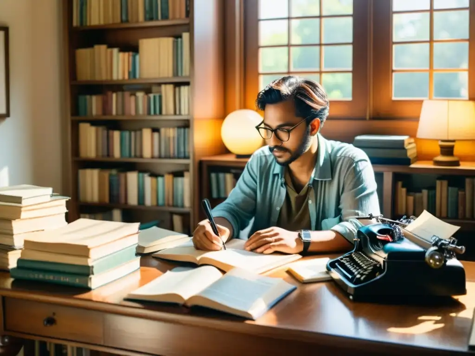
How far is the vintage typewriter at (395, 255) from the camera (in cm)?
155.3
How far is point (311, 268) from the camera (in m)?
1.829
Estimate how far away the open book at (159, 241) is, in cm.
222.1
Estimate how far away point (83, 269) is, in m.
1.735
